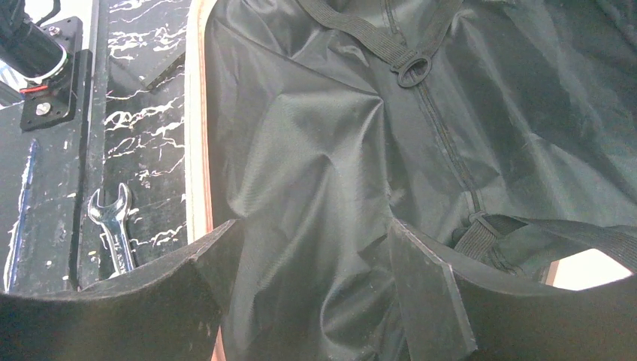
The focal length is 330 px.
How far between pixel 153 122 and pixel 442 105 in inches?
12.99

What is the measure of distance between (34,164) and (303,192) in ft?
1.210

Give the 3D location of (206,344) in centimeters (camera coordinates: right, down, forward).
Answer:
(-3.5, 5.0, 10.1)

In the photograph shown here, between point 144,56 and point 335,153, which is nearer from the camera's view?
point 335,153

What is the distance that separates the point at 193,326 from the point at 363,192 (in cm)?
20.4

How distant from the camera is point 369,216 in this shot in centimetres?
27.4

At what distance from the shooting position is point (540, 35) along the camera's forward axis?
0.333m

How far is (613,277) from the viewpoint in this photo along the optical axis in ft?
0.636

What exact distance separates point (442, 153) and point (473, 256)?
10.3 cm

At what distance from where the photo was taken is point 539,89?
304 mm

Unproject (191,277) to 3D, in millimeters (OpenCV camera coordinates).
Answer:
(-35, 26, 90)

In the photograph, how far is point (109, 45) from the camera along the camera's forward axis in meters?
0.464

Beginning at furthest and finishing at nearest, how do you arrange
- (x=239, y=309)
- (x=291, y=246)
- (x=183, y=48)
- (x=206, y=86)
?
1. (x=183, y=48)
2. (x=206, y=86)
3. (x=291, y=246)
4. (x=239, y=309)

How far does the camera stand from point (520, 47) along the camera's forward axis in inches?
12.89

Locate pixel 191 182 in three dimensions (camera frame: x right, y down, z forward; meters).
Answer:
(-0.086, -0.001, 0.217)

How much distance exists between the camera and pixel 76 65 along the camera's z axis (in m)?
0.457

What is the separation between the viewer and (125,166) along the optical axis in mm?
373

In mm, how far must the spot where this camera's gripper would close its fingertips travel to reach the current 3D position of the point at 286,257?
93

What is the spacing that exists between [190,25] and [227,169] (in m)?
0.139

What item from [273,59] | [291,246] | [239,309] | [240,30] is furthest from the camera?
[240,30]

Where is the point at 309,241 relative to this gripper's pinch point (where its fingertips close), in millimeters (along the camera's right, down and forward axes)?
(-5, 25, 102)

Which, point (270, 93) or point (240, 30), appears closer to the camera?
point (270, 93)

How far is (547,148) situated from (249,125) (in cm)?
25.6

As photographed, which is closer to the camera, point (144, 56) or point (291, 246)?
point (291, 246)

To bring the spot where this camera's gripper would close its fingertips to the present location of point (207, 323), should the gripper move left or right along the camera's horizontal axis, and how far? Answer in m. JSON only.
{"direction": "left", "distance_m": 0.033}

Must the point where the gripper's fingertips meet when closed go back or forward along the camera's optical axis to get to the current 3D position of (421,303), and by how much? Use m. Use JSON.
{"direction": "back", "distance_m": 0.048}

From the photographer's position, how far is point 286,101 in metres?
0.275
